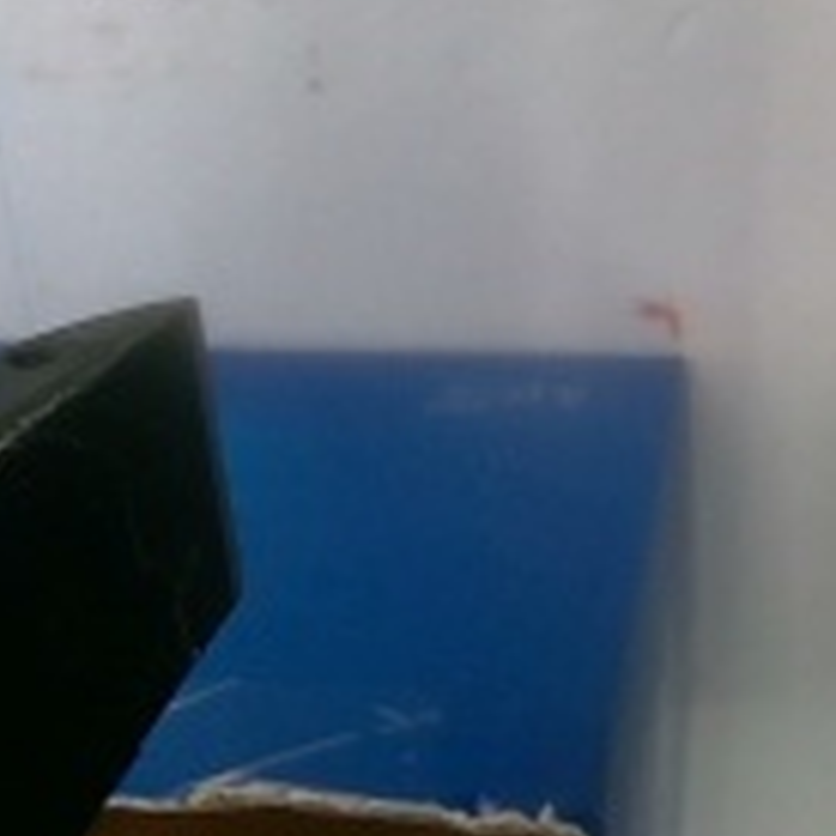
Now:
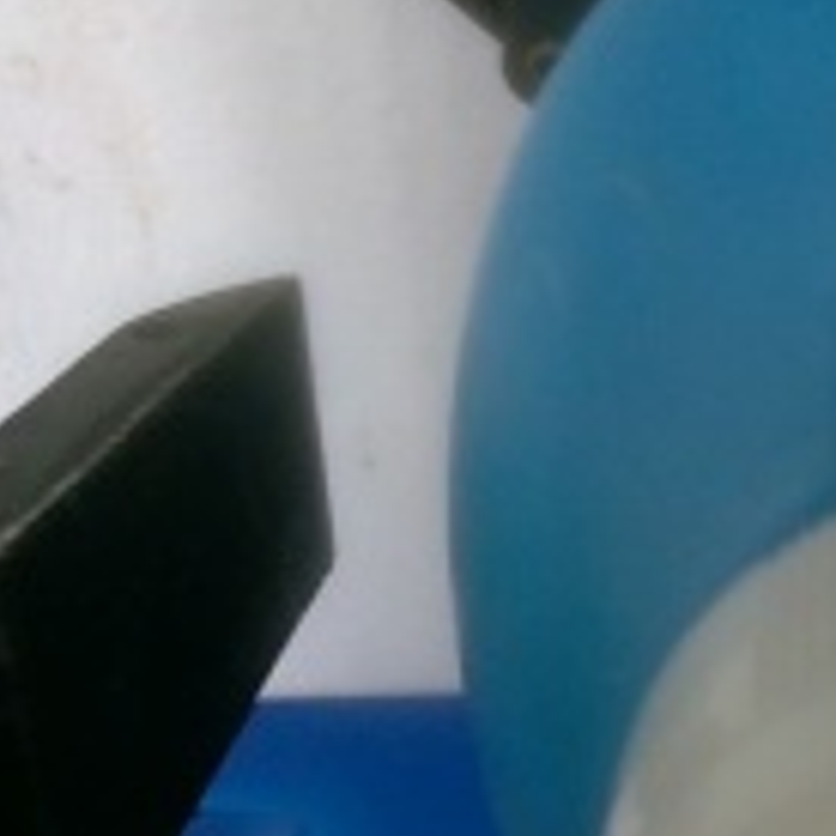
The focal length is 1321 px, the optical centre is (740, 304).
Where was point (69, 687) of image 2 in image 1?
on the gripper
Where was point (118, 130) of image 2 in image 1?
out of view
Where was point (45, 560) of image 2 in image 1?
on the gripper
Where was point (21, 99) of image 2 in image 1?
out of view
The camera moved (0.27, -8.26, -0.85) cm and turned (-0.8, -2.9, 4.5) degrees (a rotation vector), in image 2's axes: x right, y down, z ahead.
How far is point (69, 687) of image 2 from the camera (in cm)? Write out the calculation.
Match in image 1: it moves with the camera, so can't triangulate
Depth by eye ≈ 7.2 cm
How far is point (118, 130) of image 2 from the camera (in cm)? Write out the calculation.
Match in image 1: out of view, so can't triangulate
Depth by eye ≈ 28.2 cm
